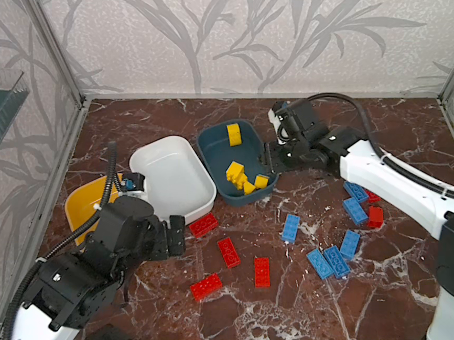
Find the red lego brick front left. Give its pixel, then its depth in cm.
(209, 284), 84.0 cm
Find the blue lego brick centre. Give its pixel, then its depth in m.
(291, 228), 0.935 m
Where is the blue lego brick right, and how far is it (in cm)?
(349, 246), 90.3 cm
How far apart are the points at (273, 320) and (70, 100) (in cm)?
90.0
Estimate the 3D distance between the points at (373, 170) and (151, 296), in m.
0.57
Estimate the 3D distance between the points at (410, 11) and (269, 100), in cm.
47.4
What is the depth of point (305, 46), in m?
1.14
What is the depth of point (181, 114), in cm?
119.6
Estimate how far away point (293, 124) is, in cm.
69.2
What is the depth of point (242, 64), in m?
1.18
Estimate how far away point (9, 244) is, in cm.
92.4
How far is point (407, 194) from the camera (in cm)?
53.0
